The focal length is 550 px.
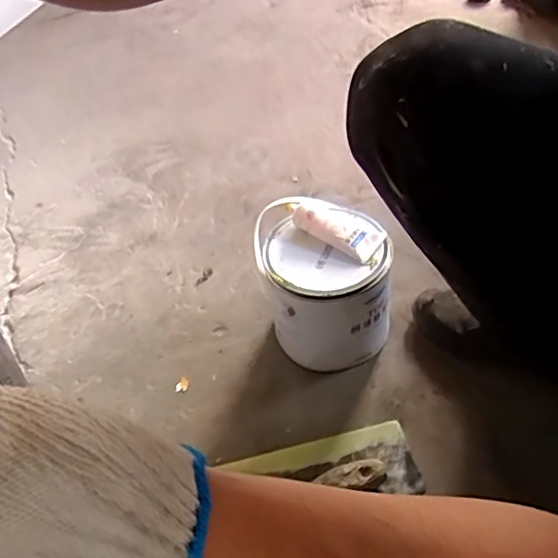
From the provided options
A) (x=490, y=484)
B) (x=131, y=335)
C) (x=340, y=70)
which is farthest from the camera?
(x=340, y=70)

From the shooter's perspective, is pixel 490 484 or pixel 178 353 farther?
pixel 178 353

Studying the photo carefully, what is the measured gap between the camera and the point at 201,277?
87.1cm

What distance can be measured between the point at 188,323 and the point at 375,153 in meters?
0.484

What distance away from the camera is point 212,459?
26.01 inches

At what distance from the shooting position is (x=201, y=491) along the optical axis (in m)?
0.151

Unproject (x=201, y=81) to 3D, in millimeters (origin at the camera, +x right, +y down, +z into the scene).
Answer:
(-164, -419, 1165)

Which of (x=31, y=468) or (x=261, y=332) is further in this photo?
(x=261, y=332)

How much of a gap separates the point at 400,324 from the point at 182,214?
427mm

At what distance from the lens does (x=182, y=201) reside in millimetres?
985

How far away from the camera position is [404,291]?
2.722 ft

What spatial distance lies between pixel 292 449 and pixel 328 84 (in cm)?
92.2

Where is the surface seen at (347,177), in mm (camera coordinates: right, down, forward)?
(130, -192, 1038)

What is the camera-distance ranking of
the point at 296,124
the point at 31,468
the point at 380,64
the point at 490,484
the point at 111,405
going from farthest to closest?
the point at 296,124 → the point at 111,405 → the point at 490,484 → the point at 380,64 → the point at 31,468

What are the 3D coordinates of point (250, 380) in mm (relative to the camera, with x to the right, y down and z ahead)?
(-38, 136, 733)

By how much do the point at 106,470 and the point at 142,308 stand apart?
2.388ft

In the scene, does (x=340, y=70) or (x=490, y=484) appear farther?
(x=340, y=70)

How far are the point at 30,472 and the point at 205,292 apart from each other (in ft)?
2.431

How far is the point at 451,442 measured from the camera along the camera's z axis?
645mm

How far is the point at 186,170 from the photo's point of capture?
105.5 cm

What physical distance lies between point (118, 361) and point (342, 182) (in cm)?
52.1

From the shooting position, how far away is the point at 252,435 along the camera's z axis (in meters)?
0.679

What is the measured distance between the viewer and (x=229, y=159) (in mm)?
1066
